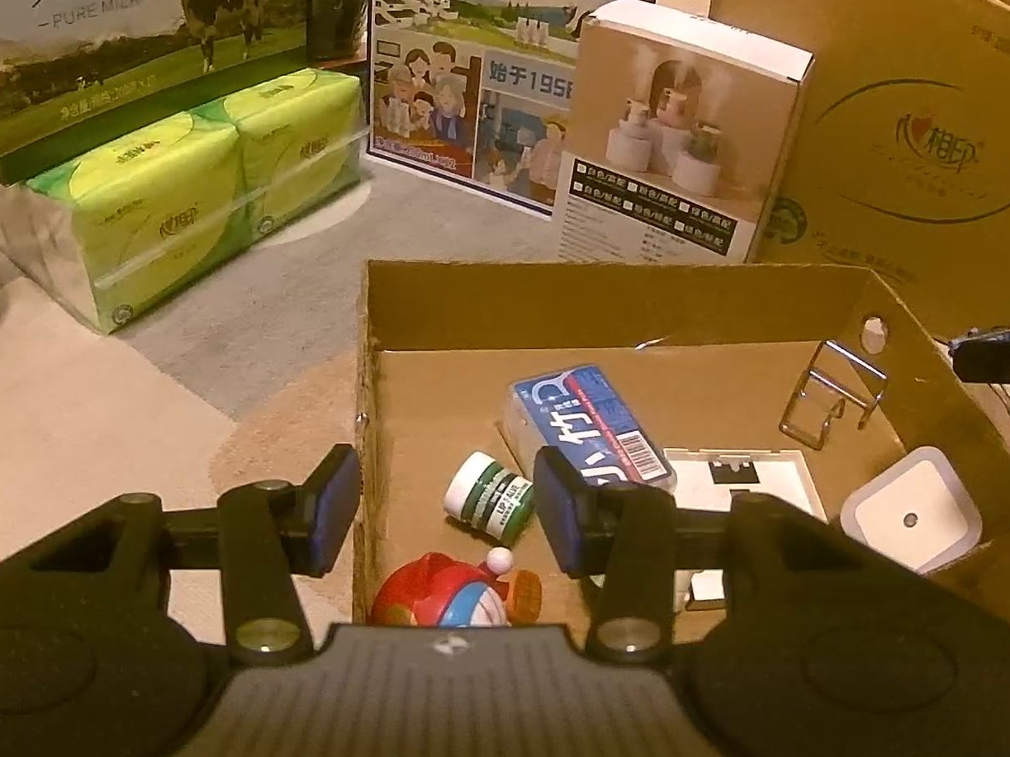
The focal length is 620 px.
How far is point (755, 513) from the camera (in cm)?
8.5
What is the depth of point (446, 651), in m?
0.058
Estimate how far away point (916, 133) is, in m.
0.337
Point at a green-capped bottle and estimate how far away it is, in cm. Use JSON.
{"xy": [491, 500], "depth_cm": 24.5}
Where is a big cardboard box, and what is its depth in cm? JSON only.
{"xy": [945, 100], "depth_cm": 31.1}
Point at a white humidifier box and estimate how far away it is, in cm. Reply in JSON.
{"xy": [681, 149], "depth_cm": 32.6}
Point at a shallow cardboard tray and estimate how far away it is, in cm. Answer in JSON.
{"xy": [615, 306], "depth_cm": 34.4}
